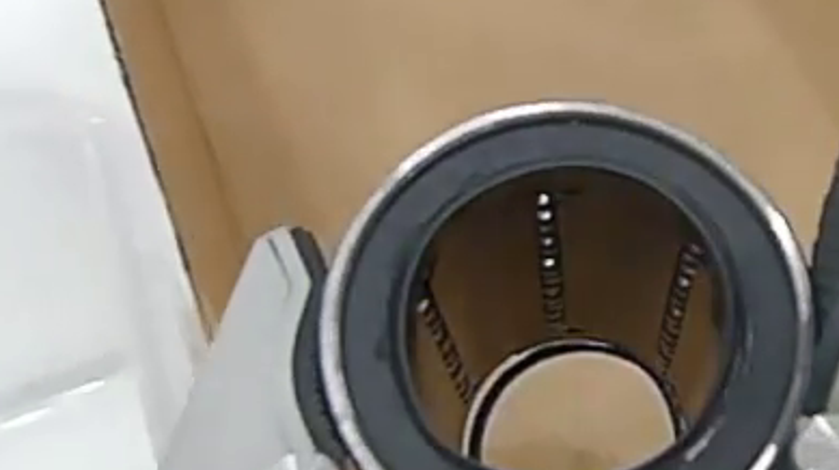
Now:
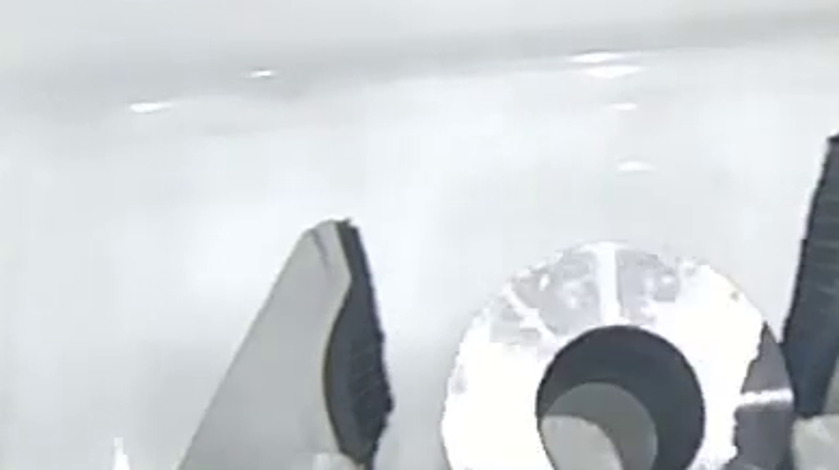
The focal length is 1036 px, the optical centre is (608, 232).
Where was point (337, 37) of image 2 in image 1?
out of view
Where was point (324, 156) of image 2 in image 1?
out of view
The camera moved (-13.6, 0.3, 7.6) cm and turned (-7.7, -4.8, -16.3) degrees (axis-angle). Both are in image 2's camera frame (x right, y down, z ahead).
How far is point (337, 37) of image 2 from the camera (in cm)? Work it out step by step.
Match in image 1: out of view, so can't triangulate
Depth ≈ 16.8 cm
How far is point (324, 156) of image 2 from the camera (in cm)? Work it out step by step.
Match in image 1: out of view, so can't triangulate
Depth ≈ 17.0 cm
